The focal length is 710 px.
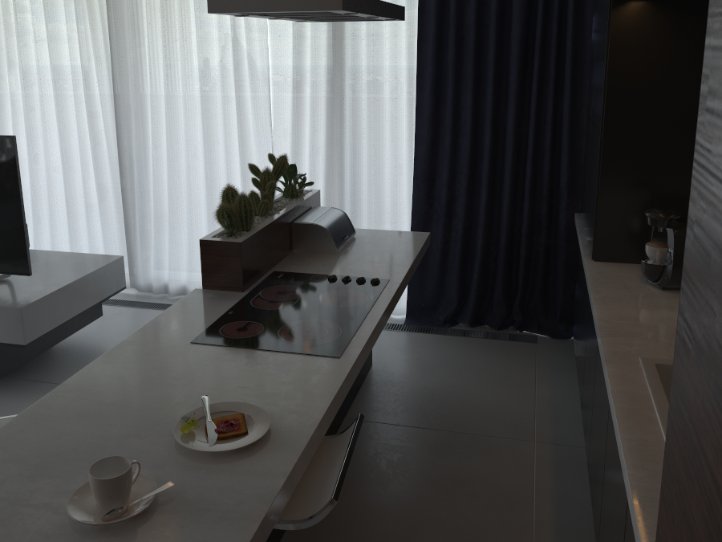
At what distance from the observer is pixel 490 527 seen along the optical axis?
2646mm

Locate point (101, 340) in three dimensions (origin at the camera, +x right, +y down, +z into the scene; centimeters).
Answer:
(-155, 41, 427)

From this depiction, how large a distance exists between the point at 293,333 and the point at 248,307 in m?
0.31

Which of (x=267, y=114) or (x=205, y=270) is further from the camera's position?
(x=267, y=114)

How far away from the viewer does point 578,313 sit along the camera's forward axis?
3.86 m

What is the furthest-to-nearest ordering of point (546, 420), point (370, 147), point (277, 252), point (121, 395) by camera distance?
point (370, 147), point (546, 420), point (277, 252), point (121, 395)

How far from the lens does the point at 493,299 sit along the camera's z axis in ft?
14.2

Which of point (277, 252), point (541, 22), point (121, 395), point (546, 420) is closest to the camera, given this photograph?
point (121, 395)

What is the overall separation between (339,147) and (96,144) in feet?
5.62

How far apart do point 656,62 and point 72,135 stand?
12.3ft

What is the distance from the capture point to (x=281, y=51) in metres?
4.24

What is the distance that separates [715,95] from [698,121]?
0.18 ft

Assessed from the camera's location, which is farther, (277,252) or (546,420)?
(546,420)

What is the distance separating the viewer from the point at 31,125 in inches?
190

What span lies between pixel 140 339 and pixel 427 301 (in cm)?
239

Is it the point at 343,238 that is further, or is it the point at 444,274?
the point at 444,274

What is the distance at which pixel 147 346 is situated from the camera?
2308 millimetres

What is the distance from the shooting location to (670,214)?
8.86ft

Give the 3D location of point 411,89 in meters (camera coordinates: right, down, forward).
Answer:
(0.30, -1.06, 4.07)

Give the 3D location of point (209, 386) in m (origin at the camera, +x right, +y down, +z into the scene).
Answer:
(-0.43, 0.32, 2.04)

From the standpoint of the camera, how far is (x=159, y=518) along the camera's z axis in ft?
4.91

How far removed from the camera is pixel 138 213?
4.77 meters

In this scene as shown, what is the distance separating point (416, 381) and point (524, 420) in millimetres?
615
